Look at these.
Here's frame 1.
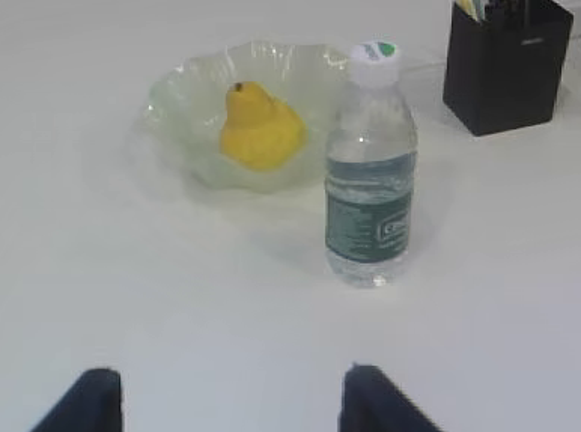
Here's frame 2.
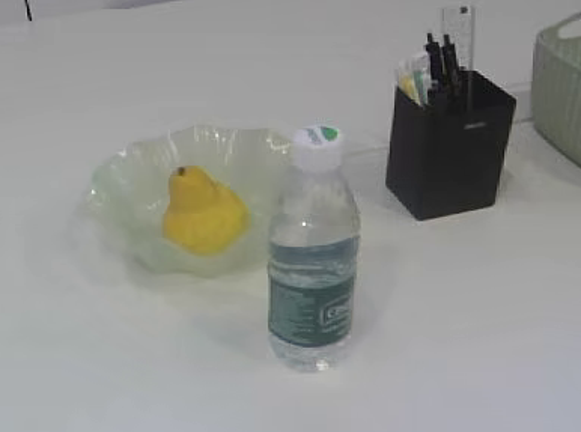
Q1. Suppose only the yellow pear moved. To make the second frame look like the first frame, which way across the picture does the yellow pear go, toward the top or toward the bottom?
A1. toward the top

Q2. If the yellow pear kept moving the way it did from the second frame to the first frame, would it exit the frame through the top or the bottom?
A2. the top

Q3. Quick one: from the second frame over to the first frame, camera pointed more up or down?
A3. down

